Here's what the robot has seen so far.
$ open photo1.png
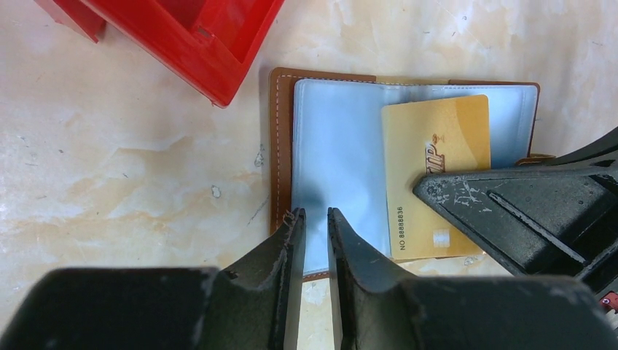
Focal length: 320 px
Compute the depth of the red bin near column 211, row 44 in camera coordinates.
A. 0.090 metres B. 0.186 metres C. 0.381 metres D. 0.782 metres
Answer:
A
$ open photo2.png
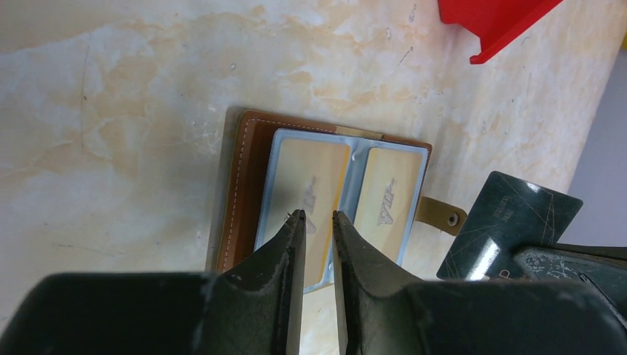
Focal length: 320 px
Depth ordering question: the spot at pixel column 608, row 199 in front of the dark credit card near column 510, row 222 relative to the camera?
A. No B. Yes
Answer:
A
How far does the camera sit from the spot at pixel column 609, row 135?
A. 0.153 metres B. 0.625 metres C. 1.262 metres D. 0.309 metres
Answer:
B
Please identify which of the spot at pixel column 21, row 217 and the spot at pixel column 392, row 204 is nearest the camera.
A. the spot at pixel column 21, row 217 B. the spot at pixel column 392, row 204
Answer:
A
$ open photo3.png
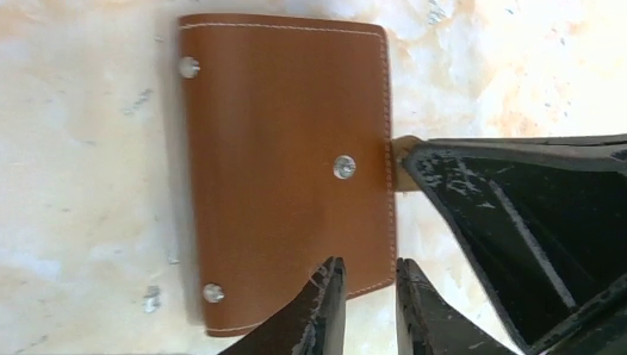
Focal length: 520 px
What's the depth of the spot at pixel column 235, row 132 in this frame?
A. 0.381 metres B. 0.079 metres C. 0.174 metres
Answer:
C
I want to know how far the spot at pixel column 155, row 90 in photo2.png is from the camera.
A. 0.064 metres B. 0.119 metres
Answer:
B
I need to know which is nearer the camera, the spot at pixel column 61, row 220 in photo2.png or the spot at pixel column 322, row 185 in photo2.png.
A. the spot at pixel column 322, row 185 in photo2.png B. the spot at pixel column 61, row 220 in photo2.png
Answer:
B
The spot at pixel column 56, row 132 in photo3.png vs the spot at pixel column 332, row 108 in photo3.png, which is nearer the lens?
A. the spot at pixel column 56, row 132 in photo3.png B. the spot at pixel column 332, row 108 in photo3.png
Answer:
A
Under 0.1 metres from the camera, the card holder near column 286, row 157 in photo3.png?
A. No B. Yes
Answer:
A
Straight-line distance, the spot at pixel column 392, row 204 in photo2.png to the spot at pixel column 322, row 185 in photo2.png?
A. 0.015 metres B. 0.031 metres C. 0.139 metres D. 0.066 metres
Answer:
D
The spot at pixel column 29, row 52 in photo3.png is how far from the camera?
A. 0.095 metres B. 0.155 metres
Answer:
B
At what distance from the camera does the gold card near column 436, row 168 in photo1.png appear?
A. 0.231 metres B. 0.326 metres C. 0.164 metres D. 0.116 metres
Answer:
C
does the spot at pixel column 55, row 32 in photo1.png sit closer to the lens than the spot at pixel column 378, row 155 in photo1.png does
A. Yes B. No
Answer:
A
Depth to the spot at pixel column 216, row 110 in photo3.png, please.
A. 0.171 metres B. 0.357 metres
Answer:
A
